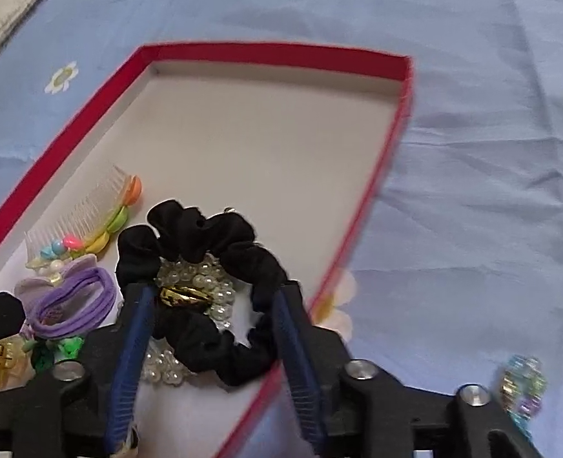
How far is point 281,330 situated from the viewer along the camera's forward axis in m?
0.11

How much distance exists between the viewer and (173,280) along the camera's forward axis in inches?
6.42

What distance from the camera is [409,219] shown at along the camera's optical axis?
0.565ft

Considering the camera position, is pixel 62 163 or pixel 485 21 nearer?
pixel 485 21

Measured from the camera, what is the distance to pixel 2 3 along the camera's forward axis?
0.48 m

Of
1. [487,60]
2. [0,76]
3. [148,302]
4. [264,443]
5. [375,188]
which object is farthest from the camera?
[0,76]

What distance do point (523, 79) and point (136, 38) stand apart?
0.33m

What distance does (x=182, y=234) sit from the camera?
16.2 centimetres

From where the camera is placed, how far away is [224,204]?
0.666 ft

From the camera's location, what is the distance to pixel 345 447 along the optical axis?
73 millimetres

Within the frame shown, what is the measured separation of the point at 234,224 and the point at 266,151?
66mm

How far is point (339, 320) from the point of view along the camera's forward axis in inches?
6.22

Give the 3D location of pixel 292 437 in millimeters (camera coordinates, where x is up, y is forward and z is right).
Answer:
(-79, 137, 7)

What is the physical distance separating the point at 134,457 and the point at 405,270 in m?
0.14

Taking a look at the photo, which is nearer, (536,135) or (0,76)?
(536,135)

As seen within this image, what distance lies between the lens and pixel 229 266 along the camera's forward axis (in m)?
0.16

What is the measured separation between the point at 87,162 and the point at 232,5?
184 mm

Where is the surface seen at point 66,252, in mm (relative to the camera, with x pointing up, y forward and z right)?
(-15, 192, -114)

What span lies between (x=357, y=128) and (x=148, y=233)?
118mm

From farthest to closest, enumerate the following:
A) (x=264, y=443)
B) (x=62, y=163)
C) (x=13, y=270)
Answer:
(x=62, y=163), (x=13, y=270), (x=264, y=443)

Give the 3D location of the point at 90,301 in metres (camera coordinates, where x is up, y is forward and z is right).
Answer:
(-0.038, 0.179, -0.093)

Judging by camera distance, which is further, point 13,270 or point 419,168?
point 13,270

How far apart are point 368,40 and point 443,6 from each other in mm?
68
